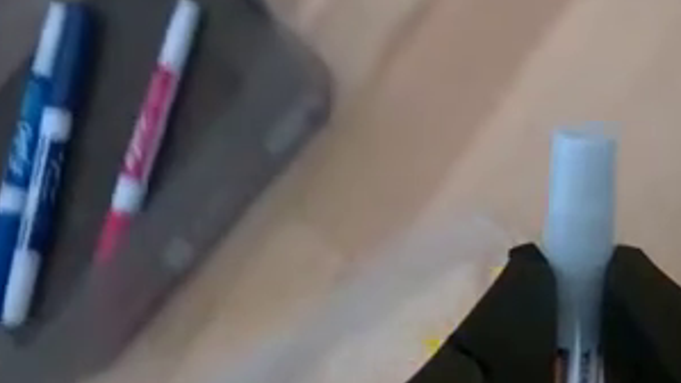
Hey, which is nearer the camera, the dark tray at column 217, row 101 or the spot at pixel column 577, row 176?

The spot at pixel column 577, row 176 sits closer.

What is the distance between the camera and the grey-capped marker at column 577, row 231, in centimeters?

Depth: 9.4 cm.

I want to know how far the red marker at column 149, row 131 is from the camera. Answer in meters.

I'd estimate 0.320 m.

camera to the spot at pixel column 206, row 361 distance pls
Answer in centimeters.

That's 32.2 cm.

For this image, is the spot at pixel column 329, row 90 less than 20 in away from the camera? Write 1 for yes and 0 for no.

1

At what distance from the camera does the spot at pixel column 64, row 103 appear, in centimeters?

It's 33.4 cm away.

